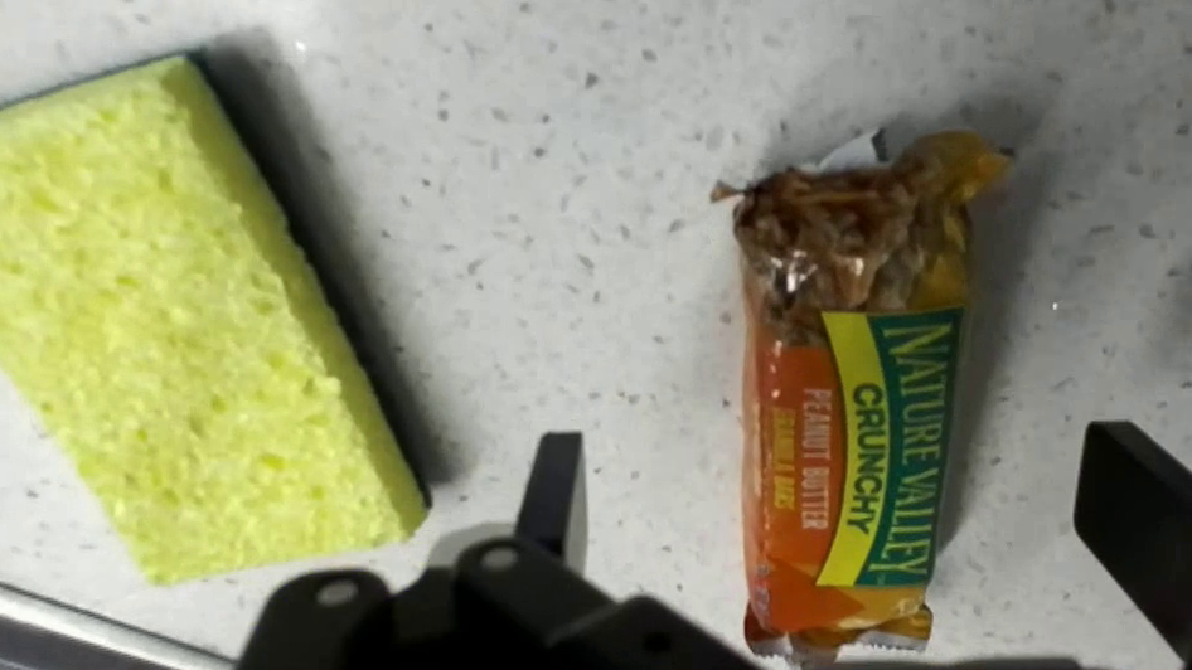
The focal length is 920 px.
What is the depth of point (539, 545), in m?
0.115
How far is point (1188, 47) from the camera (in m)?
0.160
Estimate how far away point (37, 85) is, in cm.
18.0
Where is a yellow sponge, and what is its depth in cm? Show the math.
Position in the image: (148, 320)
Opposite edges: (14, 104), (285, 561)
Apparent size = √((285 - 14)² + (561 - 104)²) = 531 px
True size ≈ 10.7 cm
Depth = focal length · true size / apparent size = 920 · 10.7 / 531 = 18.5 cm
